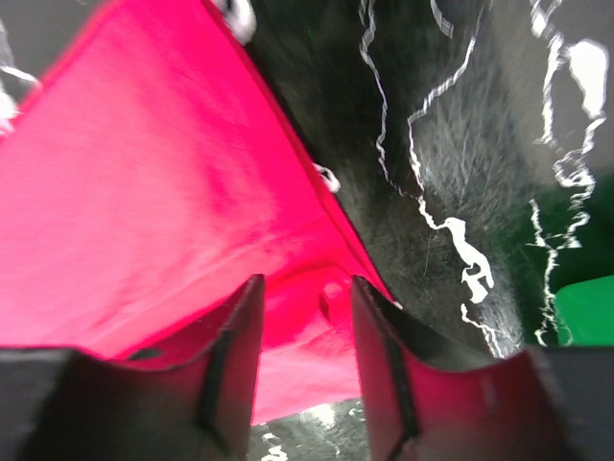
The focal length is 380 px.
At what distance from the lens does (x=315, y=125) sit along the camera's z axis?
0.145 metres

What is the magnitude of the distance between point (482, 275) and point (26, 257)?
23.1 cm

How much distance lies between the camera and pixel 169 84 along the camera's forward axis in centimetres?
14.0

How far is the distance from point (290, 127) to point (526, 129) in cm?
8.8

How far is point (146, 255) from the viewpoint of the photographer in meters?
0.187

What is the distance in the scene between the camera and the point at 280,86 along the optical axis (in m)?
0.138

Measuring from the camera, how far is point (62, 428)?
0.033 metres

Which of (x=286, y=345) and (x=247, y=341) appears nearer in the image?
(x=247, y=341)

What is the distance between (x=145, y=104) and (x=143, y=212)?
51 mm

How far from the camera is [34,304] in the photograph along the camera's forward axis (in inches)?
8.66

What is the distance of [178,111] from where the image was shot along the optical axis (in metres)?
0.145

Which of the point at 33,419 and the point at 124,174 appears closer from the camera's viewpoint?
the point at 33,419

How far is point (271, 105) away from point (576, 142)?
115 millimetres

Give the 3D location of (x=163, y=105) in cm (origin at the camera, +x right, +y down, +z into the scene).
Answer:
(-5.7, -5.0, 14.4)

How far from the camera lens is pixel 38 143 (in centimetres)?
15.8

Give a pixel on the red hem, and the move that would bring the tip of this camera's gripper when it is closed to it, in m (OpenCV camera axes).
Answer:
(289, 133), offset (-0.007, -0.059, -0.003)

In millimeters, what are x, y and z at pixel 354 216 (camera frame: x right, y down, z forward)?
(19, -8, 165)

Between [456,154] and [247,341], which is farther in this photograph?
[456,154]
